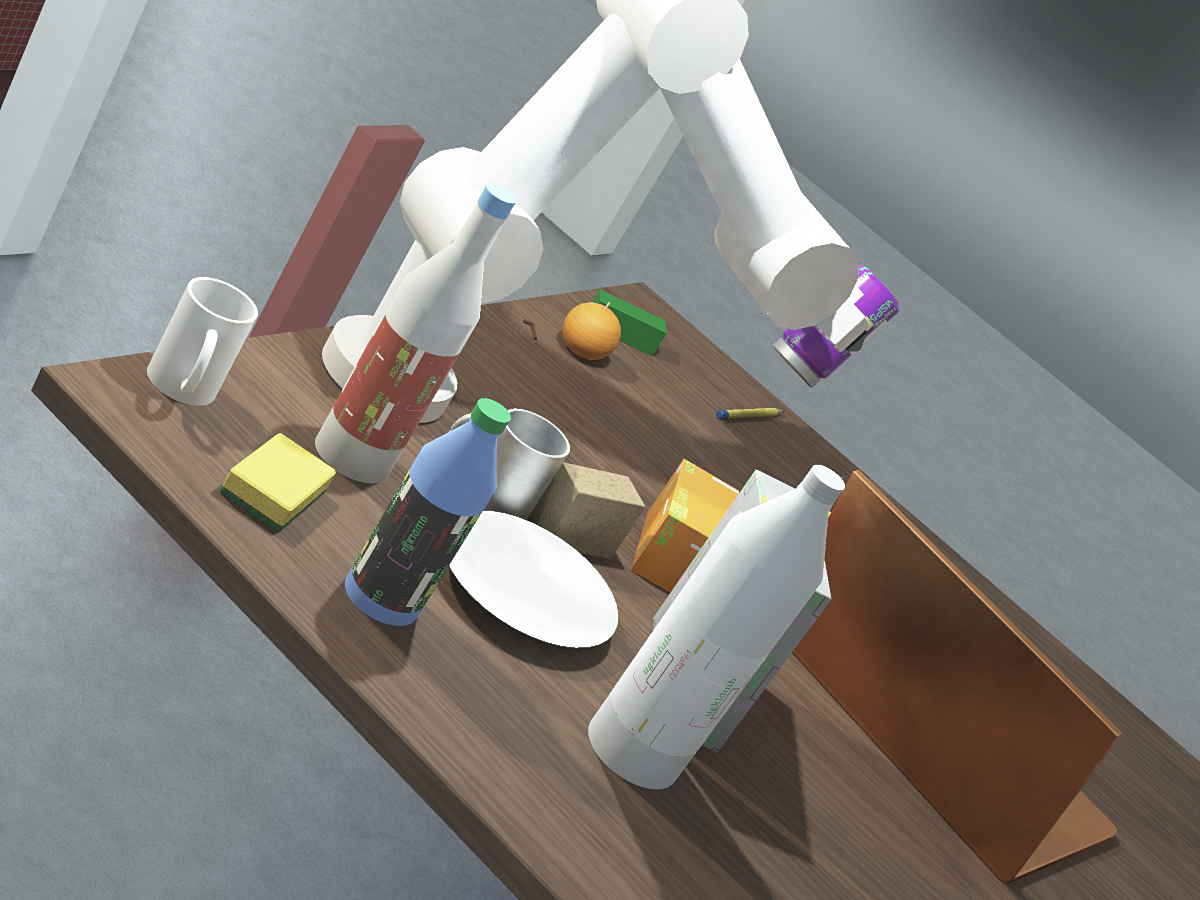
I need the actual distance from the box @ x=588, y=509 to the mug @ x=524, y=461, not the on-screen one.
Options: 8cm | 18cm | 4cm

8cm

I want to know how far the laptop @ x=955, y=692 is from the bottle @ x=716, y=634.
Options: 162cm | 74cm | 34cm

34cm

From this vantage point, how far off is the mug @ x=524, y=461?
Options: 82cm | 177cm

177cm

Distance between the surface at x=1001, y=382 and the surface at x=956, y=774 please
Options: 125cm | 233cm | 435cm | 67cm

435cm

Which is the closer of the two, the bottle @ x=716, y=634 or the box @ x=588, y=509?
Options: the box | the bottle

the bottle

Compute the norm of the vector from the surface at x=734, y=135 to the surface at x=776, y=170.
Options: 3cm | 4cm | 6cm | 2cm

6cm

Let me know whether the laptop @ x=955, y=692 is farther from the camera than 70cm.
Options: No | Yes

Yes

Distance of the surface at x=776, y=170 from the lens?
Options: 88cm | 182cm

182cm

